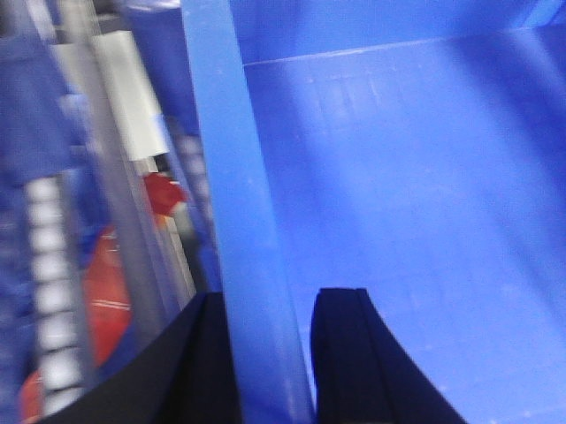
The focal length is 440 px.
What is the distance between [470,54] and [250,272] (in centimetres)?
31.4

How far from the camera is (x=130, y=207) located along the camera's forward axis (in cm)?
43.6

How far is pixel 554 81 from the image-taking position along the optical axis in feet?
1.12

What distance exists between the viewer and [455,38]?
352mm

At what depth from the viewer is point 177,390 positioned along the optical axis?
0.07 meters

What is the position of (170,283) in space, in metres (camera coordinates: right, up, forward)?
(-0.092, -0.082, 0.395)

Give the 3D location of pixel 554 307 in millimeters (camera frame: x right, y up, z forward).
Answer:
(171, -70, 267)

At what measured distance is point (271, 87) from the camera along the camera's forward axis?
1.078 feet

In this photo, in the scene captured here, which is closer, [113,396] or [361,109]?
[113,396]

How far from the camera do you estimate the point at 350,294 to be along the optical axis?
0.335 ft

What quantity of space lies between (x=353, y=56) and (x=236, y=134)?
0.23 metres

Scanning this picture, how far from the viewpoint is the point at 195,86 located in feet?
0.51

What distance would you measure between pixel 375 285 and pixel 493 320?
71 millimetres

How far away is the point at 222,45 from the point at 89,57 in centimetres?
45.9

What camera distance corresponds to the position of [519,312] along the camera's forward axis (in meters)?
0.26

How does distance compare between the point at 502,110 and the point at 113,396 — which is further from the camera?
the point at 502,110

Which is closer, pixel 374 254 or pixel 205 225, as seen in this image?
pixel 374 254

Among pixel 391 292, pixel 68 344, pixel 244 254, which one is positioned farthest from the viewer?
pixel 68 344

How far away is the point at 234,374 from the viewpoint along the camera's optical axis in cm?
8.7

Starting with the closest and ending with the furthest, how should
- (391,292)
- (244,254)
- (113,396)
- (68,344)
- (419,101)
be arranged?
(113,396) → (244,254) → (391,292) → (419,101) → (68,344)

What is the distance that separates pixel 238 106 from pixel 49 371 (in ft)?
1.12

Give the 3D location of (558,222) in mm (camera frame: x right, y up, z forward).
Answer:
(188, -20, 290)

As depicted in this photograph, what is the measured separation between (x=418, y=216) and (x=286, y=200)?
0.09 metres
